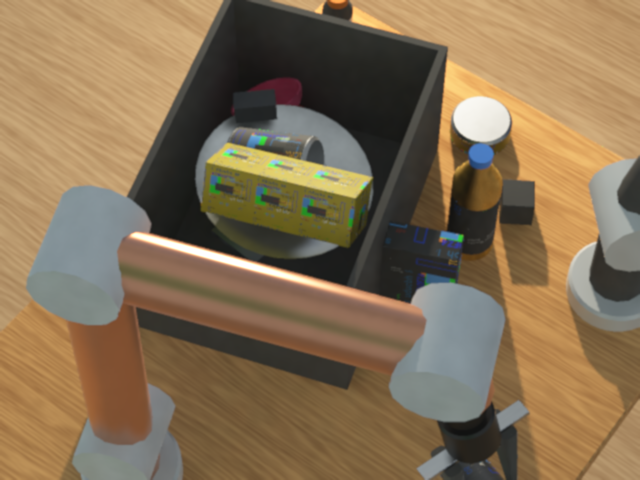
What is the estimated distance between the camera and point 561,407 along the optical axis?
81.80 inches

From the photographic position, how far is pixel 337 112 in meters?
2.291

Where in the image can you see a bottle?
[475,202]

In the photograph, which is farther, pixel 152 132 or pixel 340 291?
pixel 152 132

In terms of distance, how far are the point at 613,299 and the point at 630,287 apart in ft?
0.112

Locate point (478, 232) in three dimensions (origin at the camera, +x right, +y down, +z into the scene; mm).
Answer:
(205, -10, 2140)

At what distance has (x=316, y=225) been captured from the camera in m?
1.975

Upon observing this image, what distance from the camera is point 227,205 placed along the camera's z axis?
6.571 ft

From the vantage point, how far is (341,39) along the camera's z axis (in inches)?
84.95

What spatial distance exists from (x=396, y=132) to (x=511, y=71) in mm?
1340

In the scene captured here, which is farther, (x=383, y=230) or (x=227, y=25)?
(x=227, y=25)

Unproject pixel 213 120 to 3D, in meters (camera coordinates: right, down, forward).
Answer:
(-0.144, -0.162, 2.236)

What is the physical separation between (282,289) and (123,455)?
404 millimetres

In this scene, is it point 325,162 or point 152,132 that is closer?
point 325,162

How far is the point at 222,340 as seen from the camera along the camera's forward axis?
2.095 m

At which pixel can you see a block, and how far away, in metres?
[517,202], 2.195 metres

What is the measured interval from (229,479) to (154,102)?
162.9 cm

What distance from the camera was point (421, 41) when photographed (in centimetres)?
211.8

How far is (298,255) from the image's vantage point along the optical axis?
2.072m
